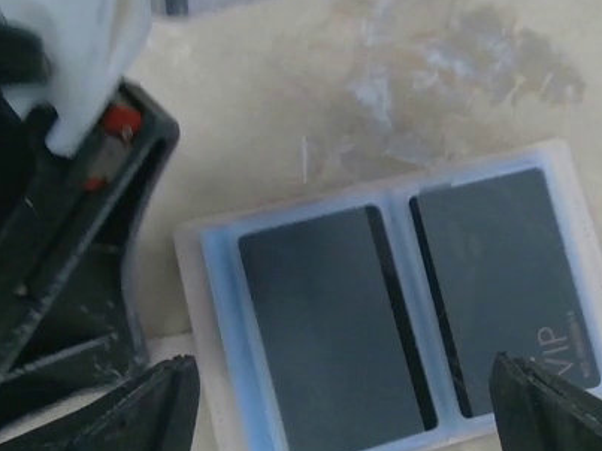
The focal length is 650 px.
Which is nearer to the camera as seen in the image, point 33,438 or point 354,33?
point 33,438

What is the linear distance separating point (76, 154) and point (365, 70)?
15.9cm

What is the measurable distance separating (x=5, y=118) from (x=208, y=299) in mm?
131

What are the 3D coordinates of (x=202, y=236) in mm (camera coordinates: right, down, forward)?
(-37, 4, 255)

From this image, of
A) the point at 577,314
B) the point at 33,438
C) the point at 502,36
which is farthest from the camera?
the point at 502,36

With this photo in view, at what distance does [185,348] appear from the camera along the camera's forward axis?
0.812ft

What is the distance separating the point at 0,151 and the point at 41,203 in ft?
0.041

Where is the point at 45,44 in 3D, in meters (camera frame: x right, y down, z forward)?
(-0.050, -0.036, 0.131)

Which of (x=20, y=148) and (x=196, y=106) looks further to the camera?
(x=196, y=106)

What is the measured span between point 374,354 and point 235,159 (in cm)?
9.4

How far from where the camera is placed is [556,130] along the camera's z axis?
0.859 feet

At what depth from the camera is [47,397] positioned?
197mm

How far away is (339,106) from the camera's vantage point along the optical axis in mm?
264

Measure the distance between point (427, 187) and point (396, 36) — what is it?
0.215 feet

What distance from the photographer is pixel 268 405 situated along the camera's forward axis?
0.798 feet

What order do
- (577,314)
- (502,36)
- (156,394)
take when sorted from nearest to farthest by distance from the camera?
1. (156,394)
2. (577,314)
3. (502,36)

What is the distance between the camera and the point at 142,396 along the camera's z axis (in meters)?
0.118

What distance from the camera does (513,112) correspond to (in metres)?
0.263

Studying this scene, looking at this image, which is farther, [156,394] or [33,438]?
[156,394]

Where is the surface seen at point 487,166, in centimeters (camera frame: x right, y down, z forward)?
(7.6, -2.4, 25.9)

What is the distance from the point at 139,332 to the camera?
21.8 cm

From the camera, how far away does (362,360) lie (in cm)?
24.6
